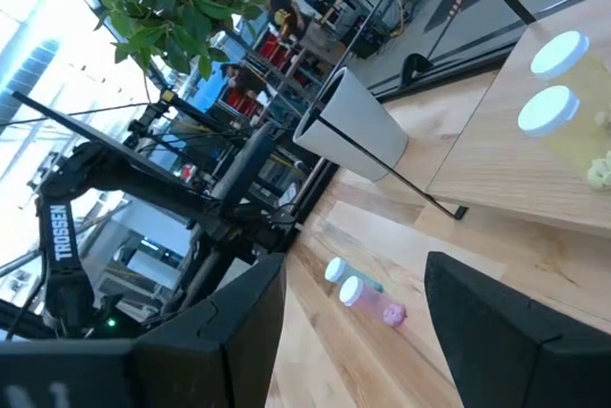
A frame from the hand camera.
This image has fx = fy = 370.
**If the lens is focused on the round white cap at 550,108, should I tell the photographer to turn the focus farther or nearer to sharpen the pink bottle at 359,296?
Options: nearer | farther**
farther

**First claim: the pink bottle at 359,296 is not nearer the camera than the round white cap at 550,108. Second claim: the round white cap at 550,108 is not nearer the camera than the pink bottle at 359,296. Which is accurate, the second claim or the first claim?
Options: the first claim | the second claim**
the first claim

**If the gripper moved left, as seen from its wrist camera, would that carry it toward the round white cap at 550,108?
Options: no | yes**
no

**Looking at this photo, which side of the pink bottle at 359,296 holds the round white cap at 550,108, left or right?
Options: left | right**
right

**In a NumPy image array indexed as img[row, col] with row 0 at the top, is the row index of the pink bottle at 359,296 smaller than that of the round white cap at 550,108?
Options: yes | no**
no

